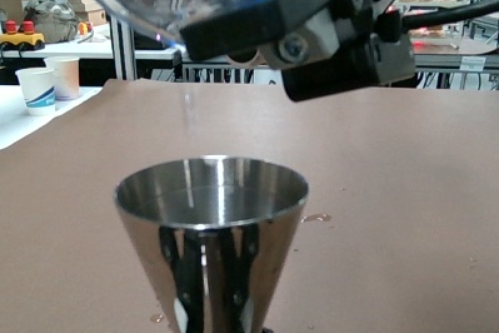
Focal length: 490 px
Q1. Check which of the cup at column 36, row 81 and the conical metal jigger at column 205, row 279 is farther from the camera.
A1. the cup

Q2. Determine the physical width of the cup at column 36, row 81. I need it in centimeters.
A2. around 5.7 cm

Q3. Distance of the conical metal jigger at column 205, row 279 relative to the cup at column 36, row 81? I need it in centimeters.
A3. around 96.3 cm

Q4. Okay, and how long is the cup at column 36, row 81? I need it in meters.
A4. around 0.089 m

